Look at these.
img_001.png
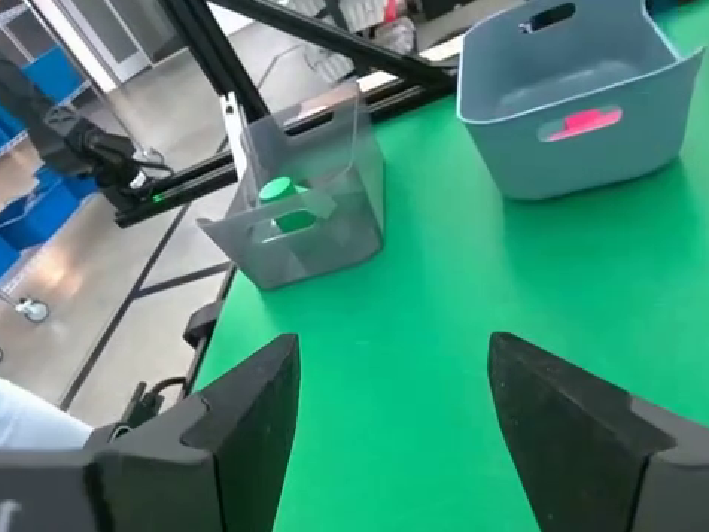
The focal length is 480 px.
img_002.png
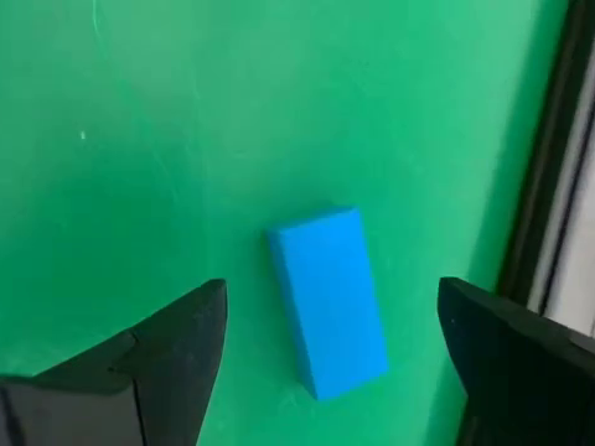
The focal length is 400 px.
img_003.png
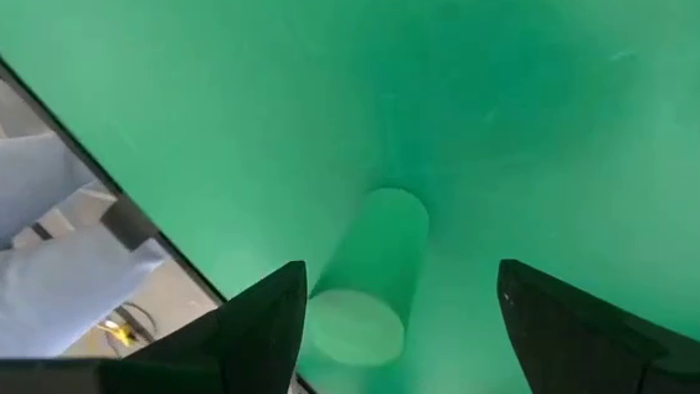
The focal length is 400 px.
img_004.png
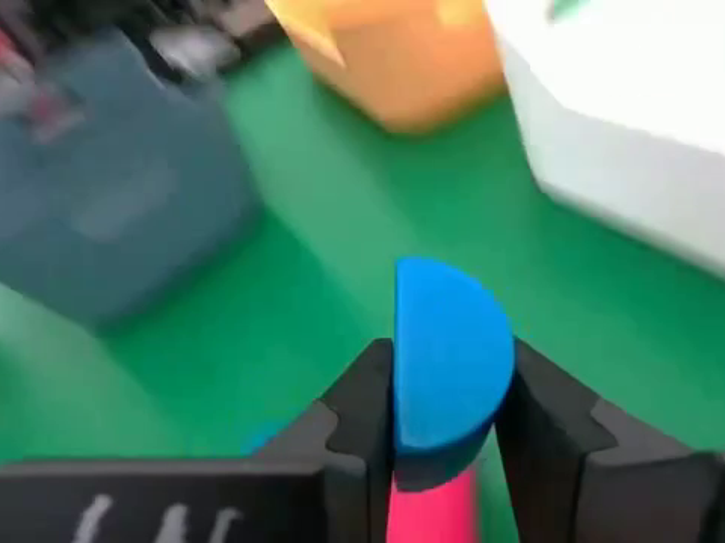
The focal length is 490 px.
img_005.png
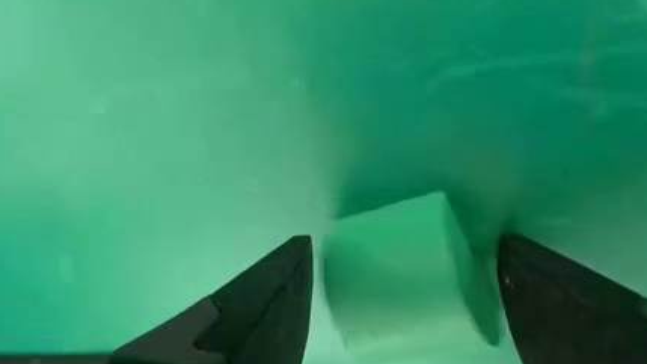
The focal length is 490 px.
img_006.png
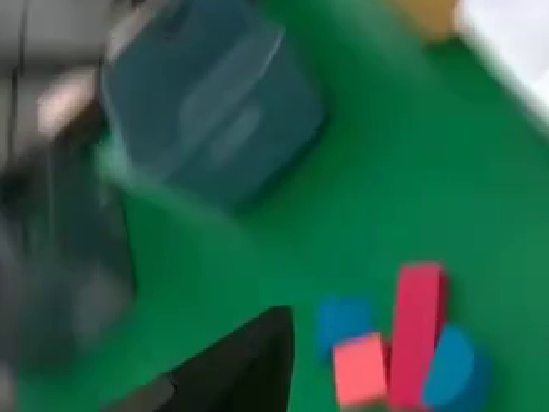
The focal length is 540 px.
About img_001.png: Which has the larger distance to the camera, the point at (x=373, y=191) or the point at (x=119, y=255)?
The point at (x=119, y=255).

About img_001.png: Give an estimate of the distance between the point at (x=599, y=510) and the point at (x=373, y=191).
33.6 centimeters.

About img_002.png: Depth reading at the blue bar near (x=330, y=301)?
12.8 centimeters.

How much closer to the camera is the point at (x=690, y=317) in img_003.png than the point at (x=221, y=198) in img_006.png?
25.6 centimeters.

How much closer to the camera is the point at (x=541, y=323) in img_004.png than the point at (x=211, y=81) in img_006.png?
34.6 centimeters.

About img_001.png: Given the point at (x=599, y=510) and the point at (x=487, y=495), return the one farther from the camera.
The point at (x=487, y=495).

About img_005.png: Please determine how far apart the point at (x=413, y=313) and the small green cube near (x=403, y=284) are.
0.6 centimeters.

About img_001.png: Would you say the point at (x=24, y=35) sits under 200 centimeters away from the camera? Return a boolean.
False

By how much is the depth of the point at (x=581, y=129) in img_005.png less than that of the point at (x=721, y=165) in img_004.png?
4.9 centimeters.

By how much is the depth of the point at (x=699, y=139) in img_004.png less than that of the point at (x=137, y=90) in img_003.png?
2.8 centimeters.

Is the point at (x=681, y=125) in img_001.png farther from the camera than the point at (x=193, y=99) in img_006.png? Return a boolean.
False

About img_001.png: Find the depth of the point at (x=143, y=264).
262.4 centimeters.

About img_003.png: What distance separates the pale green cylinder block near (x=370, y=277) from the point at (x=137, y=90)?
12.8 centimeters.

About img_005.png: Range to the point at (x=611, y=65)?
8.3 centimeters.

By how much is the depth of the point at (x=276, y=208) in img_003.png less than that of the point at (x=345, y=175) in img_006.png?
19.0 centimeters.

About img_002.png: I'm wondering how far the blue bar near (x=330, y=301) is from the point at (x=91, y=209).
7.6 centimeters.

